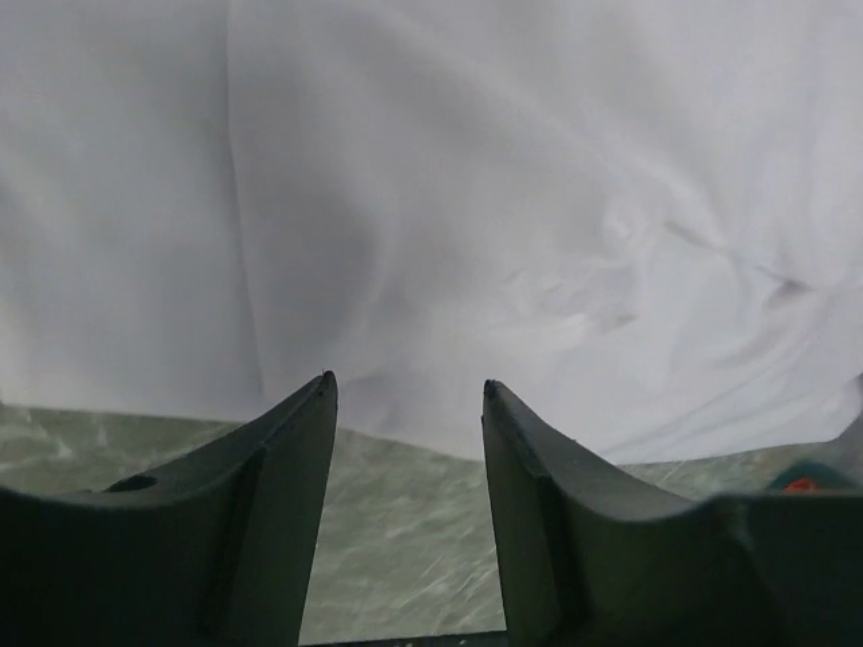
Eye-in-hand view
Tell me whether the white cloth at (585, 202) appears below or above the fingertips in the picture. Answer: In the picture, the white cloth at (585, 202) is above the fingertips.
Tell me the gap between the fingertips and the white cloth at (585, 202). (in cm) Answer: The straight-line distance between the gripper tips and the white cloth is 12.0 cm.
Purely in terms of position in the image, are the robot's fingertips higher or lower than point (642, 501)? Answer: In the image, the robot's fingertips appear higher than point (642, 501).
